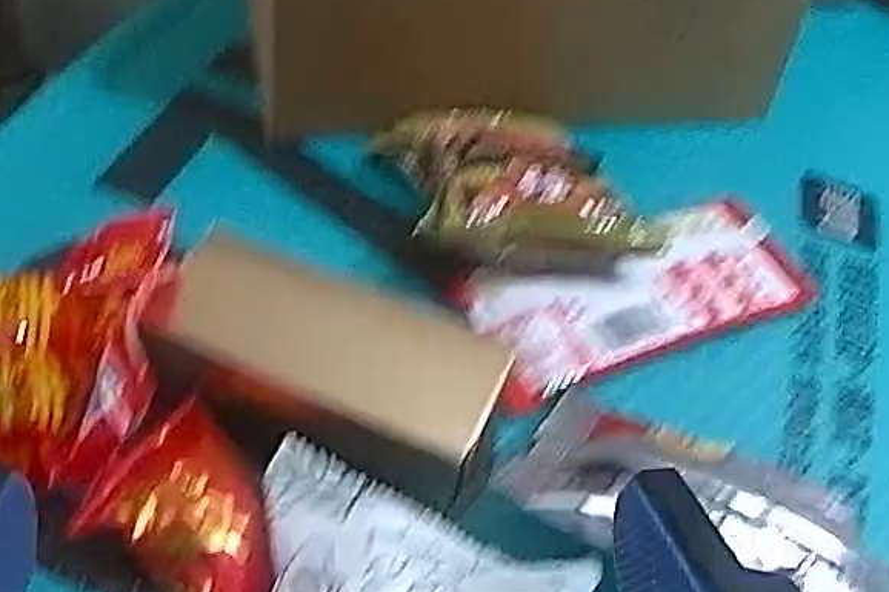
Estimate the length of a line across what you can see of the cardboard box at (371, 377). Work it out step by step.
True span ≈ 10.0 cm
Edge pixels: (170, 280), (490, 434)
Span in pixels = √((490 - 170)² + (434 - 280)²) = 355 px
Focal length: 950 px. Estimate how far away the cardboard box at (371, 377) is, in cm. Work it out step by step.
Distance from the camera = focal length · true span / span in pixels = 950 · 10.0 / 355 = 26.8 cm
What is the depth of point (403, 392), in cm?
24.6
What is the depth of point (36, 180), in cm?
34.8
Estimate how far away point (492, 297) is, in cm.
30.8
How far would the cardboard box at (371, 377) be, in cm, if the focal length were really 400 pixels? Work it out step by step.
Distance from the camera = focal length · true span / span in pixels = 400 · 10.0 / 355 = 11.3 cm
